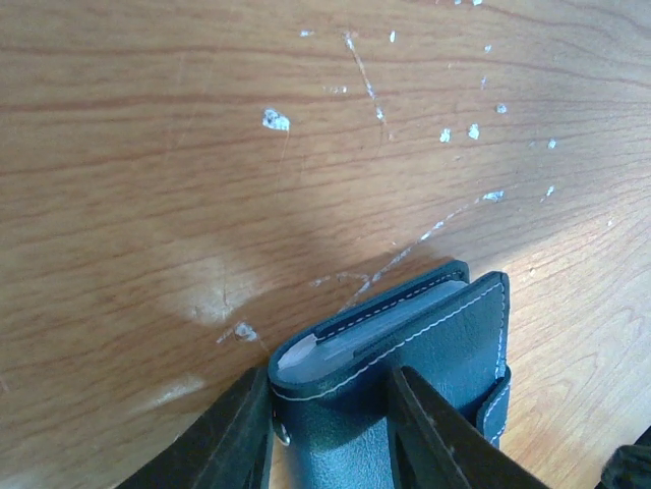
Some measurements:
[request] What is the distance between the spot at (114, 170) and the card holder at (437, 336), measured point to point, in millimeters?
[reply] The distance is about 80 millimeters.
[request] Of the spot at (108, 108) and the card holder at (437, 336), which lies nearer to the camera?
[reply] It looks like the spot at (108, 108) is nearer.
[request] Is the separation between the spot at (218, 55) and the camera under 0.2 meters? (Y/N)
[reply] Y
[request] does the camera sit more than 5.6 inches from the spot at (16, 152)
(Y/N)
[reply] N
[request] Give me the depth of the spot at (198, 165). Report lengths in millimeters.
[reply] I'd estimate 75 millimeters.
